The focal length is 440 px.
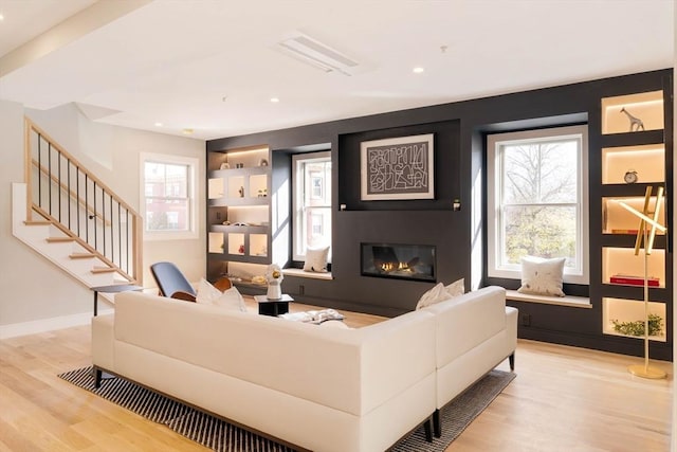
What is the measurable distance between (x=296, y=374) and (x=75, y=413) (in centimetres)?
176

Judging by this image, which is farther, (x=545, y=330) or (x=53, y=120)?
(x=53, y=120)

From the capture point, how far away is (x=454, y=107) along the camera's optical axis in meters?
5.32

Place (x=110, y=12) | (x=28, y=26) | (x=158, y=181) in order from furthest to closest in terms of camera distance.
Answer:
(x=158, y=181) > (x=28, y=26) > (x=110, y=12)

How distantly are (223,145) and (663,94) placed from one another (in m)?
6.25

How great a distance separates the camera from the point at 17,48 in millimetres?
3895

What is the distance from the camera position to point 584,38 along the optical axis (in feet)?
11.3

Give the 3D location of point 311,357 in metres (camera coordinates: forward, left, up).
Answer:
(2.18, 0.13, -0.65)

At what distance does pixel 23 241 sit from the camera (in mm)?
5000

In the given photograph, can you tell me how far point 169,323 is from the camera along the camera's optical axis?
2.85 meters

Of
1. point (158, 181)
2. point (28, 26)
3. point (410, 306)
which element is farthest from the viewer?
point (158, 181)

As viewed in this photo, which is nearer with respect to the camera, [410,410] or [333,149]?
[410,410]

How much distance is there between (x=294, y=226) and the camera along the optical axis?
7.37 meters

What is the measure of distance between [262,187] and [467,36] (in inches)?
189

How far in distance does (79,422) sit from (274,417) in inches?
55.1

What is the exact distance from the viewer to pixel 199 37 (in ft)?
10.3

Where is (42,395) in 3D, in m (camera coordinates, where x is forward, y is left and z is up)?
(3.22, 2.16, -1.24)

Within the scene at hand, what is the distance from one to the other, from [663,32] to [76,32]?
4.38 metres

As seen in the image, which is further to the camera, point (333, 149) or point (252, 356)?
point (333, 149)

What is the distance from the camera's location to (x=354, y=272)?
20.2ft

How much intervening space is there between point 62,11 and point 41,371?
2.90 metres

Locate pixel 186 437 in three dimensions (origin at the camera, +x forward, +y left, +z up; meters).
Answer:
(2.63, 0.91, -1.26)

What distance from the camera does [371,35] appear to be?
3377 millimetres
